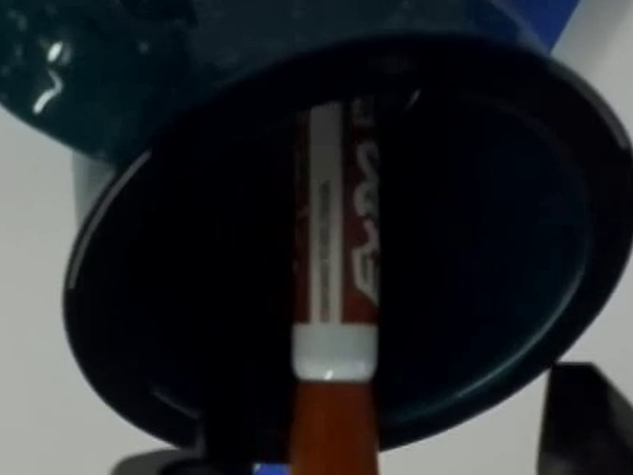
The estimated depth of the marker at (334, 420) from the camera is 20 cm.
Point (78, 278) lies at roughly 17 cm from the camera.
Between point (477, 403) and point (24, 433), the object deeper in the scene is point (24, 433).
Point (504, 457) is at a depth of 40 cm.
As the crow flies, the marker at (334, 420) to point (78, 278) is 6 cm.
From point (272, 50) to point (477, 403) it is 9 cm.
